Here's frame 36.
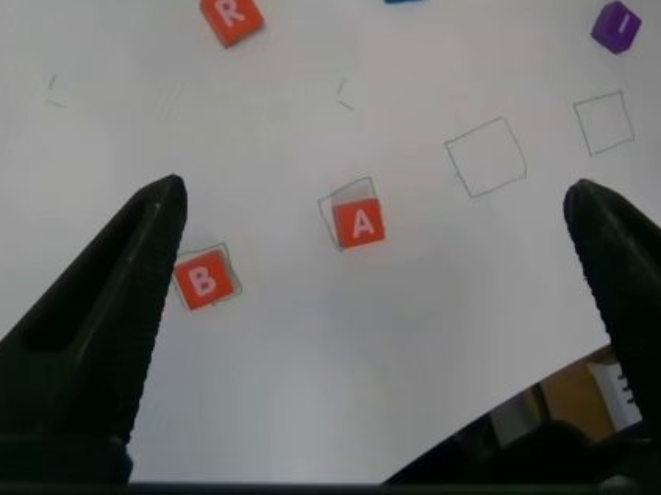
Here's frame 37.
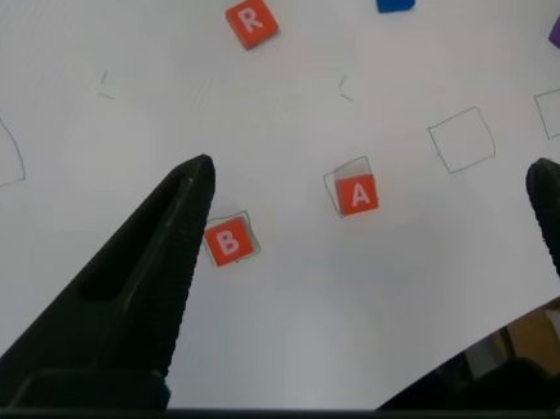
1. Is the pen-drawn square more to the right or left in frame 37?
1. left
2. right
2
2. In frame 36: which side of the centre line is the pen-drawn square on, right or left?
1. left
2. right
2
